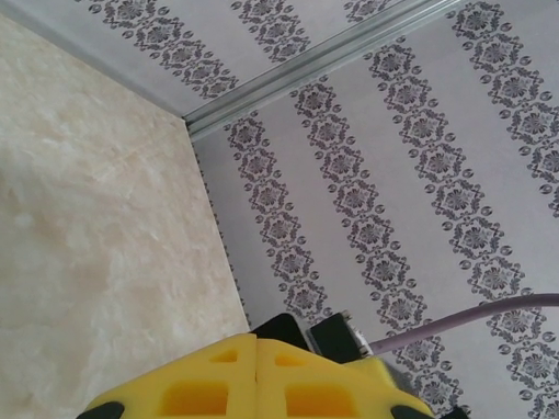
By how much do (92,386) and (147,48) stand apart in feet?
1.418

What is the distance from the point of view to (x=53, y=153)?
0.380m

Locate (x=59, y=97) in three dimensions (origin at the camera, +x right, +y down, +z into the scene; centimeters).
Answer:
(-22.3, -11.4, 42.0)

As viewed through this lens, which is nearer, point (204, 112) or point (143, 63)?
point (143, 63)

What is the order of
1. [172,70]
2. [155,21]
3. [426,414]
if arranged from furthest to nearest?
[172,70], [155,21], [426,414]

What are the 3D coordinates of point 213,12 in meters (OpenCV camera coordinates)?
(-0.087, -0.257, 0.553)

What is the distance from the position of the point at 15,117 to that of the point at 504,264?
0.616 m

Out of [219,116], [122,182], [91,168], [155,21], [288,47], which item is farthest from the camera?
[219,116]

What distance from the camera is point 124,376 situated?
0.357 meters

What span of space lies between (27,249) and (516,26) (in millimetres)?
698

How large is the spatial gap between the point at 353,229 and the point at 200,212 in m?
0.239

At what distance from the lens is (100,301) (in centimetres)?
36.4

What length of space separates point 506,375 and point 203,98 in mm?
616

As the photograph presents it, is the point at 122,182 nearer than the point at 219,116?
Yes

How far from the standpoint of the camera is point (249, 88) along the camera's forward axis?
2.427ft

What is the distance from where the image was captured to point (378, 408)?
65mm

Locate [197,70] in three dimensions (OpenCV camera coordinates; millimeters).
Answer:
(-127, -215, 658)

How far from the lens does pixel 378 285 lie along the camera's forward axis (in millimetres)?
661

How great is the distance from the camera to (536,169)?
2.017 ft

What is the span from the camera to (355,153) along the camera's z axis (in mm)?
697

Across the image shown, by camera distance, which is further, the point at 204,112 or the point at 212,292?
the point at 204,112

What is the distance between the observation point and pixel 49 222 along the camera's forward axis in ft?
1.129

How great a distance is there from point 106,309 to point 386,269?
0.426 m
